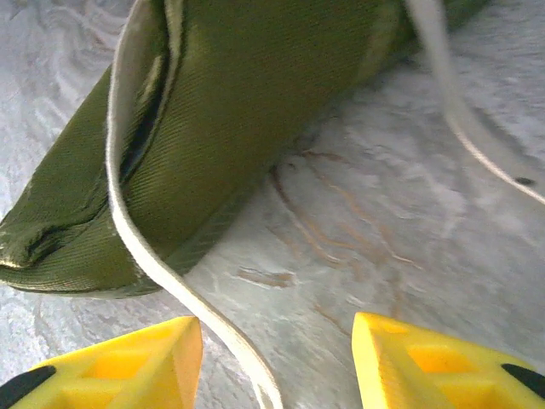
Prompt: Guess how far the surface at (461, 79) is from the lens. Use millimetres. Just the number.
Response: 121

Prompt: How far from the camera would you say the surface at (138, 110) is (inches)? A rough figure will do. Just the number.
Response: 4

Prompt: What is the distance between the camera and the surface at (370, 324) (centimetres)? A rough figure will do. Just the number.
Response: 8

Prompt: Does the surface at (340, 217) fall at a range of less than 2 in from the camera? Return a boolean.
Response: False

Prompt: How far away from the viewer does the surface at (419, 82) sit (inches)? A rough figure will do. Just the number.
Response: 5

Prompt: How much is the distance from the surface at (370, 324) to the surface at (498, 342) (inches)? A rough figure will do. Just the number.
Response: 2

